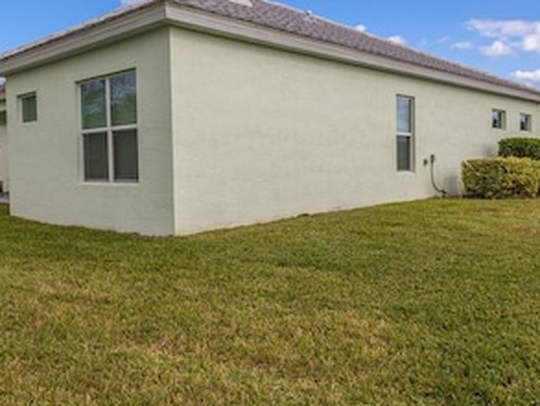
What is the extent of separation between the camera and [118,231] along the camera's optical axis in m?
8.22

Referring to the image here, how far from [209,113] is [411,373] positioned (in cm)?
534

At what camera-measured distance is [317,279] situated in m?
5.19

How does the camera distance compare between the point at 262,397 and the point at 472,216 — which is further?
the point at 472,216

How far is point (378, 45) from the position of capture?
12.2m

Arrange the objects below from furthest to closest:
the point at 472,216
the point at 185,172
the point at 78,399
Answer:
the point at 472,216 > the point at 185,172 > the point at 78,399

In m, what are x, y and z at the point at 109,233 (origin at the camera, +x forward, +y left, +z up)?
(8.11, 2.61, -0.49)

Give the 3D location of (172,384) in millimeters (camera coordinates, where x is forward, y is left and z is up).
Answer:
(3029, 588, -1067)

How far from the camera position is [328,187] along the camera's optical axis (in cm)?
980

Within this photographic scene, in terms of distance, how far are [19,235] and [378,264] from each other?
5.75 m

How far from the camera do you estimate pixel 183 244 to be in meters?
6.87

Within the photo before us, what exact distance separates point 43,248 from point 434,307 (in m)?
5.24

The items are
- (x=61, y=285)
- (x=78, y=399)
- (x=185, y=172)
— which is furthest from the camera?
(x=185, y=172)

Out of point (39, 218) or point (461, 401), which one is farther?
point (39, 218)

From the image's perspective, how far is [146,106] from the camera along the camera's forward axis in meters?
7.59

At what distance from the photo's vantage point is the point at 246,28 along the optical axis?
7.85 meters

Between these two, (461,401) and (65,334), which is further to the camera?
(65,334)

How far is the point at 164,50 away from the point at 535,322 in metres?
5.60

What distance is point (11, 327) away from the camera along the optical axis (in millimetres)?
3922

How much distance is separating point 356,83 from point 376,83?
729mm

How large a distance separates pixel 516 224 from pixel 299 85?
4.11 meters

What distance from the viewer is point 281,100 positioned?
876cm

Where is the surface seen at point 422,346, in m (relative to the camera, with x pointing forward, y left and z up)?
(3.61, -1.01, -0.96)
